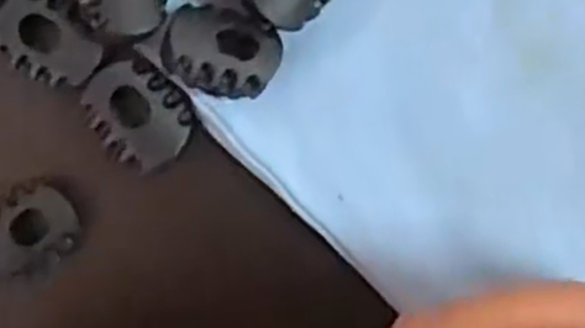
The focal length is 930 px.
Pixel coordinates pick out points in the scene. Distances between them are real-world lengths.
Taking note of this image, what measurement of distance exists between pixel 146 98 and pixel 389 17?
49 mm

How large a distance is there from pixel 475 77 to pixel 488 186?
0.071 feet

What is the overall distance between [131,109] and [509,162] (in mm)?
74

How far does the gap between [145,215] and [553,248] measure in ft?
0.266

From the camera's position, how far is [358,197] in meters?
0.182

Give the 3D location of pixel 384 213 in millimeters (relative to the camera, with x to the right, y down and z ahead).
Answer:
(18, 10, 183)

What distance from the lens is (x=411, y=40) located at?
0.182 meters

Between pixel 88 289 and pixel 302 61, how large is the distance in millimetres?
64

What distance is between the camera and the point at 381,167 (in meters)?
0.183

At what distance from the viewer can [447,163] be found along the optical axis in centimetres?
18.5

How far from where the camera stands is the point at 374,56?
18.2 cm

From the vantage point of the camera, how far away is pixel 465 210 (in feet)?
0.608

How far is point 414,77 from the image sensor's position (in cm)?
18.3

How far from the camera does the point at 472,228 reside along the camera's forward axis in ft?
0.608

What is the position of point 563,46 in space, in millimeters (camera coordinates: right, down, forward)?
(52, -23, 184)

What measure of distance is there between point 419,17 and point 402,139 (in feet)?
0.078

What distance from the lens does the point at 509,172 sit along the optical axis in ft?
0.610

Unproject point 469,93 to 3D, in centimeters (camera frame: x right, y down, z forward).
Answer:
(3.4, -1.4, 18.5)
